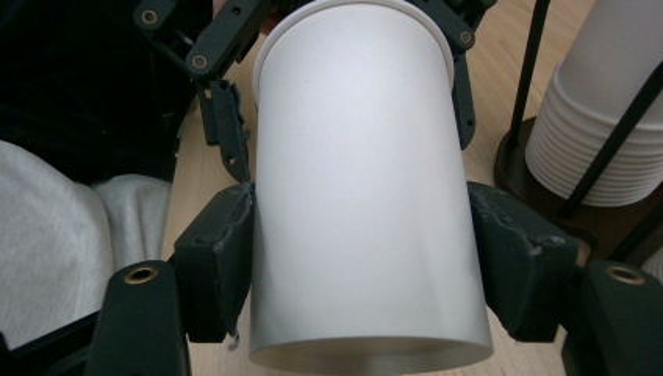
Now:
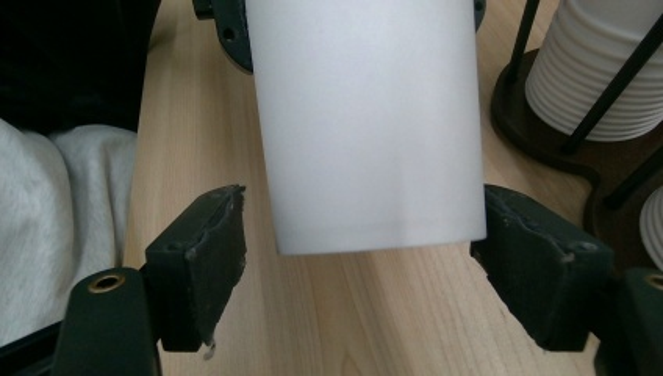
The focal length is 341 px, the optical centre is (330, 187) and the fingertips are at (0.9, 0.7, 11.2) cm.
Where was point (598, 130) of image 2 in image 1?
[593, 196]
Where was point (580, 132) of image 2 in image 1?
[576, 196]
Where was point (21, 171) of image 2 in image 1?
[72, 216]
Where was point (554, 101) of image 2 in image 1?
[550, 168]
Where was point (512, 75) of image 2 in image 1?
[513, 141]
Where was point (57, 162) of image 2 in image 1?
[100, 208]
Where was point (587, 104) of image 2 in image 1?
[578, 172]
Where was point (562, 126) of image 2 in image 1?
[559, 190]
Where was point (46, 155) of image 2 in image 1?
[92, 202]
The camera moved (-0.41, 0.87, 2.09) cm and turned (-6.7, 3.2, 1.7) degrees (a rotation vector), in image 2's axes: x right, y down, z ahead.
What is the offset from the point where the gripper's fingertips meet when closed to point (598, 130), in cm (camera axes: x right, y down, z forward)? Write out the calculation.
Match in image 1: (593, 196)
Lens distortion: small
Without the rotation = (593, 196) rotated by (6.7, -3.2, -1.7) degrees = (565, 149)
Parallax in x = 565 - 598 = -33 px
Pixels from centre = 565 - 330 = 235 px
Depth = (focal length × move right - pixels from centre × move ahead) / parallax = (341 × (-0.41) - 235 × 2.09) / (-33) = (-139.81 - 491.15) / (-33) = -630.96 / (-33) = 19.1 cm
Right of the camera = (x - centre x) × depth / focal length = (598 - 330) × 19.1 / 341 = 15.0 cm
Down from the camera = (y - centre y) × depth / focal length = (130 - 187) × 19.1 / 341 = -3.2 cm
Offset = (right, down, depth) - fingertips = (15.0, -3.2, 19.1) - (0.9, 0.7, 11.2) = (14.1, -3.9, 7.9) cm
Between the fingers? no
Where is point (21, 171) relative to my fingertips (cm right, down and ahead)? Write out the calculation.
Match in image 1: (72, 216)
Lens distortion: small
Without the rotation = (72, 216) rotated by (6.7, -3.2, -1.7) degrees = (42, 185)
Parallax in x = 42 - 21 = 21 px
Pixels from centre = 42 - 330 = -288 px
Depth = (focal length × move right - pixels from centre × move ahead) / parallax = (341 × (-0.41) - (-288) × 2.09) / 21 = (-139.81 - (-601.92)) / 21 = 462.11 / 21 = 22.0 cm
Right of the camera ≈ -20.2 cm
Down from the camera ≈ -1.0 cm
Offset = (right, down, depth) - fingertips = (-20.2, -1.0, 22.0) - (0.9, 0.7, 11.2) = (-21.1, -1.7, 10.8) cm
Between the fingers? no
